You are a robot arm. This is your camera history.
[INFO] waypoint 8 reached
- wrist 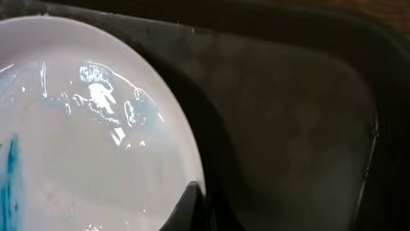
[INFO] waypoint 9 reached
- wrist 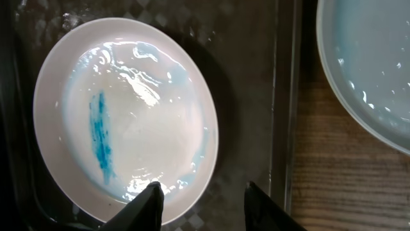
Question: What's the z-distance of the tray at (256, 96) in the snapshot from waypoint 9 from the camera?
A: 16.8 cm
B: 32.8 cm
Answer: A

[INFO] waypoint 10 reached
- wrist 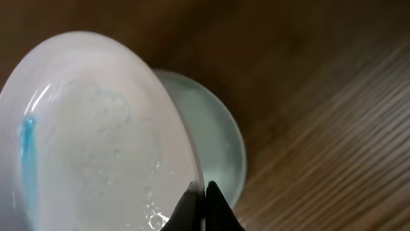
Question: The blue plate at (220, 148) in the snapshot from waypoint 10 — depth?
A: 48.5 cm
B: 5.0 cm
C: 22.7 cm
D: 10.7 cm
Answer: C

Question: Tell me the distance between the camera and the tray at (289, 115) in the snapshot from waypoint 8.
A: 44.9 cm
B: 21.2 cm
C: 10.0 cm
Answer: C

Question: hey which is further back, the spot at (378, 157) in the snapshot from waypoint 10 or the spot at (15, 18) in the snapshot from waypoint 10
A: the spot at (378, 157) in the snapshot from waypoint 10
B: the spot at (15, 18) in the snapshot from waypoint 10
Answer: B

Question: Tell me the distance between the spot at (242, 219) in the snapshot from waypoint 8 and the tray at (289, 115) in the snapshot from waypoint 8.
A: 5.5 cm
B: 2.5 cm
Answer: A

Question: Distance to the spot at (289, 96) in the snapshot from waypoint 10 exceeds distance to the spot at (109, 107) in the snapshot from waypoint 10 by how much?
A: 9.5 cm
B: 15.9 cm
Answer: A

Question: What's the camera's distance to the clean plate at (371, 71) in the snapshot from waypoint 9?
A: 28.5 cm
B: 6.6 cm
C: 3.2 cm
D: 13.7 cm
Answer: D

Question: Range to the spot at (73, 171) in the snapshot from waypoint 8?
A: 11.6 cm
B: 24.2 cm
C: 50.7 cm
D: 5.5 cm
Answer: A

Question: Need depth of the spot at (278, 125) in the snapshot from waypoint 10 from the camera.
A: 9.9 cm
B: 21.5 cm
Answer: B

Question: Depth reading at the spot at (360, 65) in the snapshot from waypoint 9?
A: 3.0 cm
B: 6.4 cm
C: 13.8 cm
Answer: C

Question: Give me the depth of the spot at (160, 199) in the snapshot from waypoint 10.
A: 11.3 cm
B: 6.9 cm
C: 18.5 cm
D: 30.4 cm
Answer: A

